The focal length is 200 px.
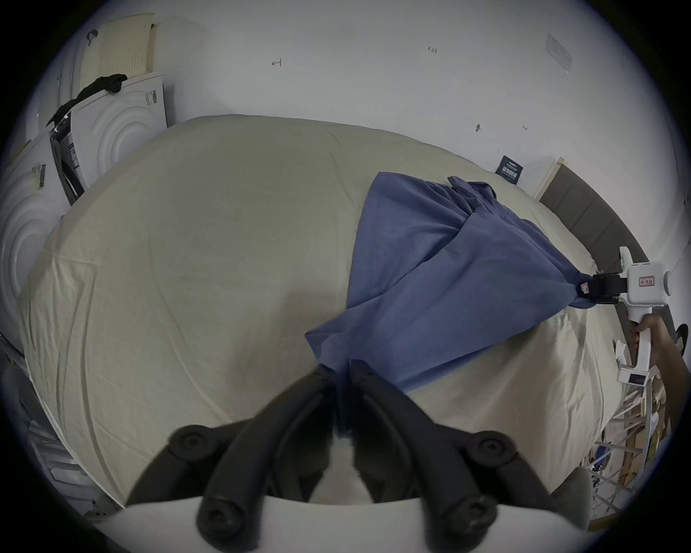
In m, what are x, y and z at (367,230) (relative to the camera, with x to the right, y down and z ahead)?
(0.026, -0.057, 0.242)

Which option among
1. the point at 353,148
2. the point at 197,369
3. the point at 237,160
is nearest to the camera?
the point at 197,369

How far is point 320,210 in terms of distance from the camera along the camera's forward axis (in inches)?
10.21

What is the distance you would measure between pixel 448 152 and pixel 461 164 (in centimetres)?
16.0

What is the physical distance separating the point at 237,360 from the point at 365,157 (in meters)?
0.461

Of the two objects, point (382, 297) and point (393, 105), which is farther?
point (393, 105)

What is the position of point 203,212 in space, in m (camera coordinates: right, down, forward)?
(-0.193, -0.088, 0.223)

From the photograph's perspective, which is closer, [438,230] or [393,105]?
[438,230]

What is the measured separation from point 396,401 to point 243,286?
16.2 centimetres

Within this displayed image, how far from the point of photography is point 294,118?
656 millimetres

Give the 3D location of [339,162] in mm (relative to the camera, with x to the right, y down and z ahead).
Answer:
(-14, -231, 370)

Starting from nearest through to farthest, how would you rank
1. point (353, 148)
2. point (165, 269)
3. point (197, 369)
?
point (197, 369), point (165, 269), point (353, 148)

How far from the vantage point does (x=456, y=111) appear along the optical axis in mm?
647

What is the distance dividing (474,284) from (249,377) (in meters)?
0.237

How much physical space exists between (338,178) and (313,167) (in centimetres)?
5.6

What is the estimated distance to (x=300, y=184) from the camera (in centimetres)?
29.3

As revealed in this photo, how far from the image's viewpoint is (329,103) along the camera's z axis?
0.690 metres

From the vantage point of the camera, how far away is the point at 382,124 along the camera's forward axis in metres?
0.754

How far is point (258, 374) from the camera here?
5.27 inches

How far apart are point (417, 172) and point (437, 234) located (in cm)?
26.6

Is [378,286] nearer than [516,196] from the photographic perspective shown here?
Yes

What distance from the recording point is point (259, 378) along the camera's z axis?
132mm

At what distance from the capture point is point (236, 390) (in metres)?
0.123
